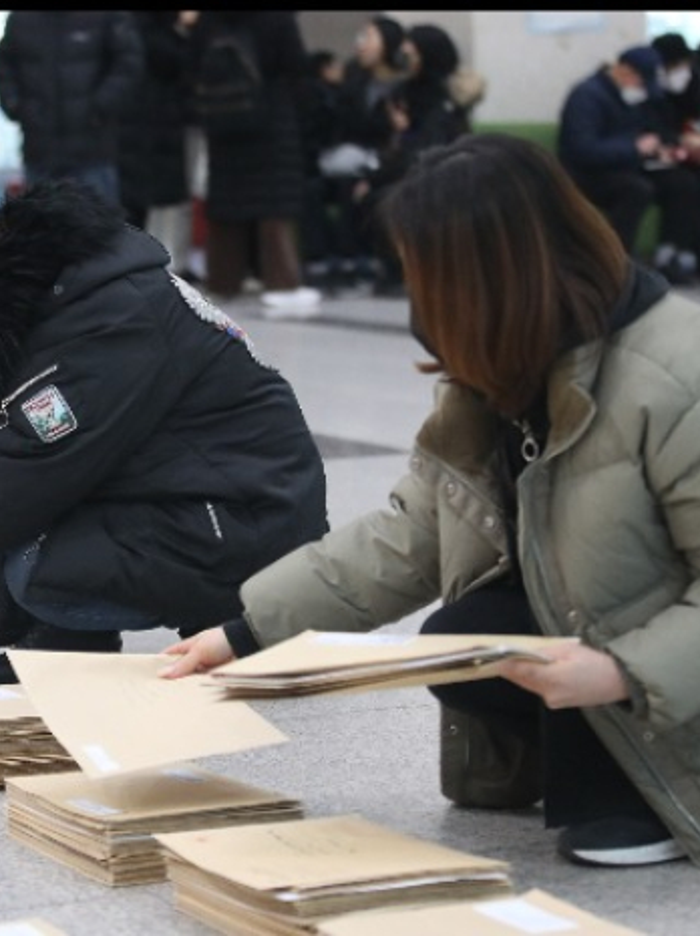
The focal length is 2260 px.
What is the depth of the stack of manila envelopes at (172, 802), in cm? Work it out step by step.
Endpoints: (5, 817), (301, 817)
True size ≈ 35.4 cm
Size in the image = 301 − 5 = 296 px
Distance = focal length × true size / size in the image = 2260 × 35.4 / 296 = 270.3 cm
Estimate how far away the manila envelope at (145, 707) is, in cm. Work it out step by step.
Endpoints: (8, 652), (287, 739)
True size ≈ 33.3 cm
Size in the image = √((287 − 8)² + (739 − 652)²) = 292 px
Distance = focal length × true size / size in the image = 2260 × 33.3 / 292 = 257.7 cm
